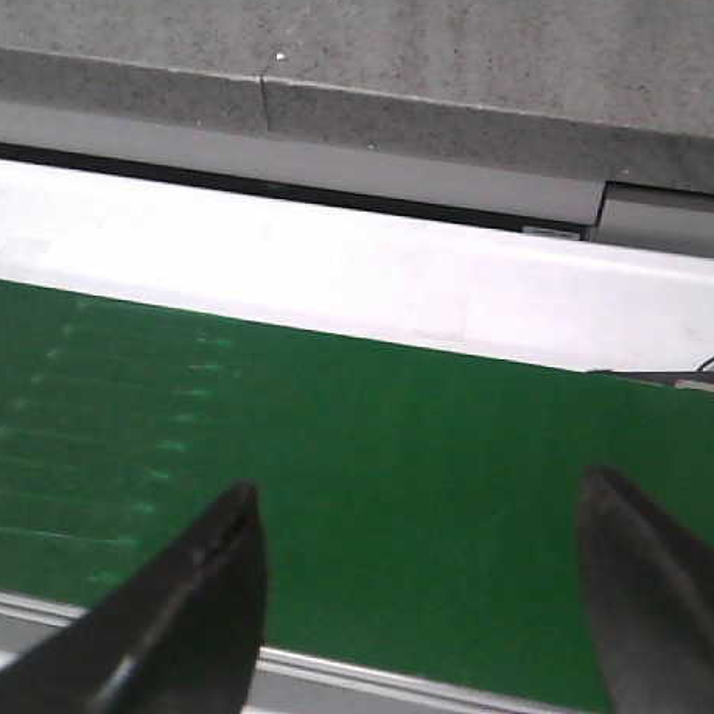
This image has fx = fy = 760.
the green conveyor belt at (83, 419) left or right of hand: left
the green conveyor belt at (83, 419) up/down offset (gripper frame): 3.3 inches down
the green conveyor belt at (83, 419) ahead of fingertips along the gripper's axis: 7.8 inches
